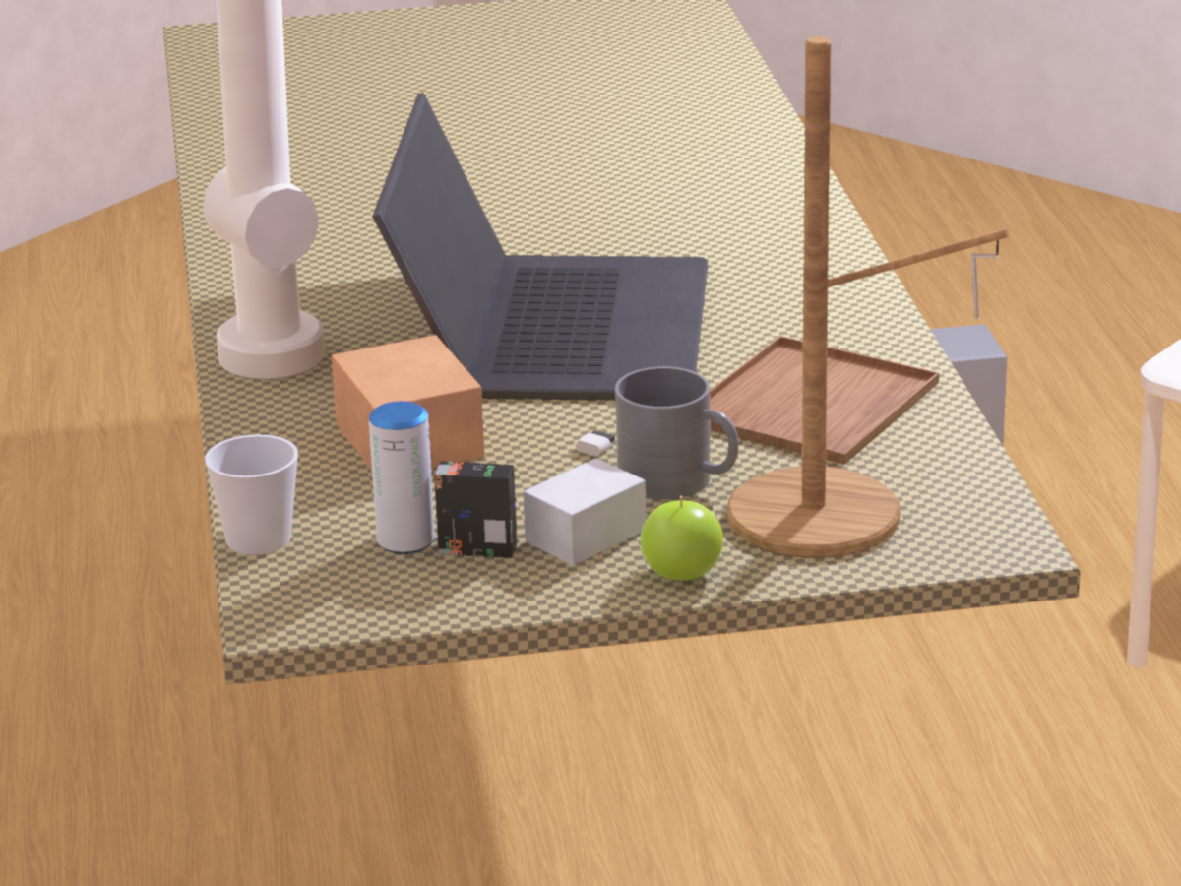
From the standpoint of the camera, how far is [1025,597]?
2.695 meters

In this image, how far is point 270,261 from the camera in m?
3.025

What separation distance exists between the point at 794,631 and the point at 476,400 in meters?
1.580

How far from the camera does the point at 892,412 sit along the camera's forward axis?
2.953 metres

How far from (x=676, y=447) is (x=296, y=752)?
1.464 meters

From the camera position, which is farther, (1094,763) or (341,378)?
(1094,763)

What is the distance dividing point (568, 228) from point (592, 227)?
0.028 m

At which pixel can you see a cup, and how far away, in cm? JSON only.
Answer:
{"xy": [254, 491], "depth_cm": 271.2}

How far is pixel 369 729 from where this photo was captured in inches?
164.12

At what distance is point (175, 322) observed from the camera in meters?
5.394

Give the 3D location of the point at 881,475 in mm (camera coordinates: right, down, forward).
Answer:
(277, 31, 2861)

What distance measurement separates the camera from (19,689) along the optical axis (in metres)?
4.287

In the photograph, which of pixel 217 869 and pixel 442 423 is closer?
pixel 442 423

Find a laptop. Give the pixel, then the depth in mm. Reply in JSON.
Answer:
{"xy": [528, 298], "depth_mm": 3216}

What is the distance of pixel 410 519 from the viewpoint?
2.727m

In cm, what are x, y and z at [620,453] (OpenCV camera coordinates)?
(2.8, 1.0, 283.7)

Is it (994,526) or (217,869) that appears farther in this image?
(217,869)

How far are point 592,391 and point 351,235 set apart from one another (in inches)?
20.28

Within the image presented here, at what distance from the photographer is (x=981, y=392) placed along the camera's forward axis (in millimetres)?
4493
